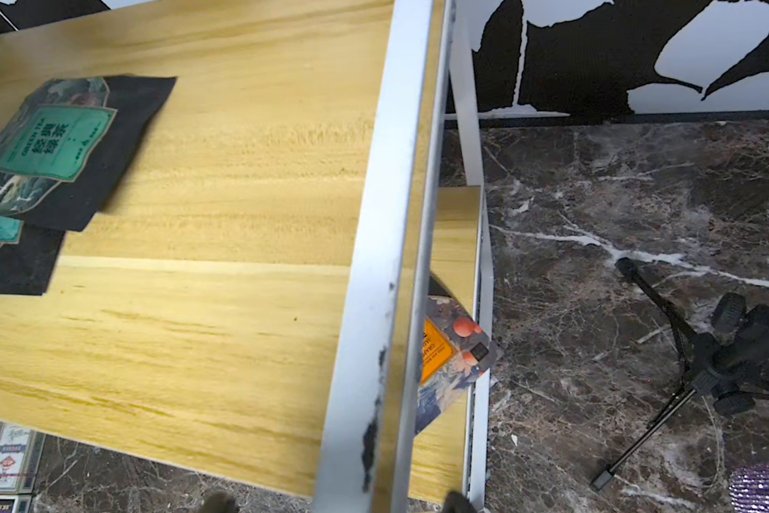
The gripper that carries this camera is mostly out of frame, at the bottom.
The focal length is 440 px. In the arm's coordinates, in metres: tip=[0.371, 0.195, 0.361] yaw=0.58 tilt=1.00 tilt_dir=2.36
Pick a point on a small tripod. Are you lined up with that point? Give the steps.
Small tripod: at (695, 369)
Spot straight below the gripper: (331, 508)
Error right in the picture ≈ 0.182 m
Error up in the picture ≈ 0.085 m
Picture right, in the arm's axes = (cos(yaw), sin(yaw)) = (cos(0.58), sin(0.58)) = (0.836, 0.548)
Picture up, in the arm's axes = (-sin(yaw), cos(yaw)) = (-0.548, 0.836)
Move = error right × picture right + error up × picture up = 0.182 × (0.836, 0.548) + 0.085 × (-0.548, 0.836) = (0.106, 0.171) m
New position = tip + move = (0.371, 0.195) + (0.106, 0.171) = (0.477, 0.366) m
Length of the move = √(0.106² + 0.171²) = 0.201 m
Lined up (within 0.02 m)? 0.201 ≥ 0.02, so no
